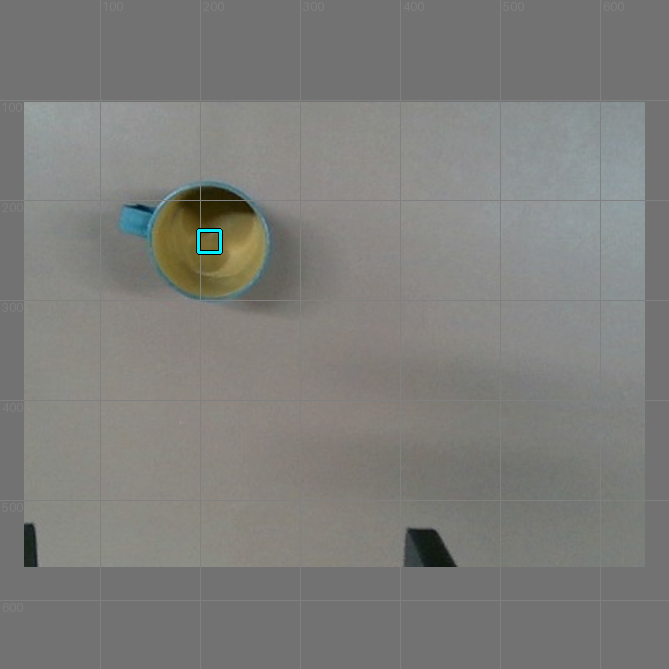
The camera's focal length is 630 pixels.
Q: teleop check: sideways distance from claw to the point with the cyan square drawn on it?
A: Left: 0.034 meters.
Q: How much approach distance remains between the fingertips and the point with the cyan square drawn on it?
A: Approx. 0.363 meters.
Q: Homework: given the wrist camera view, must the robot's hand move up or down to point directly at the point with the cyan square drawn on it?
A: Up.
